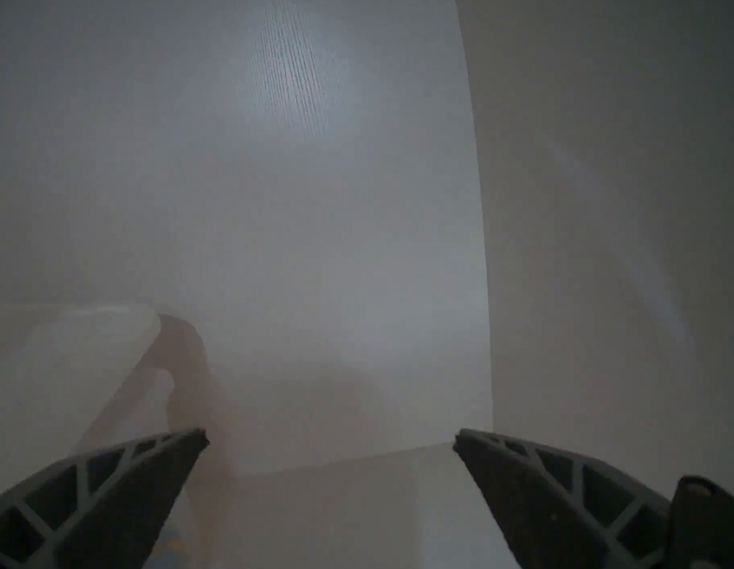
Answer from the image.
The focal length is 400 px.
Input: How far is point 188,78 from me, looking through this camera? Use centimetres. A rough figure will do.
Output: Maybe 41 cm.
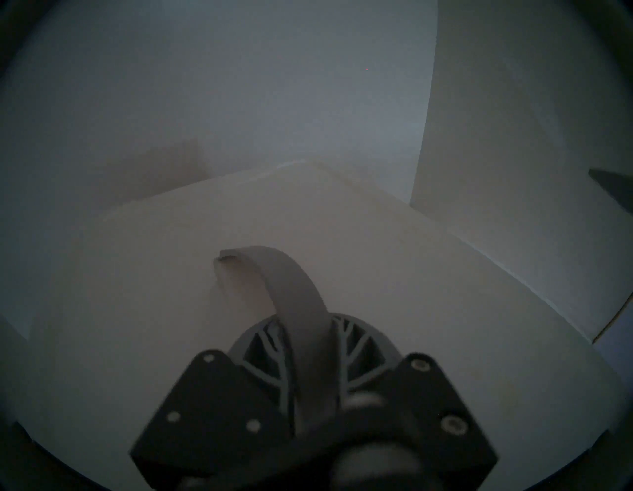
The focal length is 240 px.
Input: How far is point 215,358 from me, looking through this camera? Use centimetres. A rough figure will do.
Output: Maybe 8 cm.
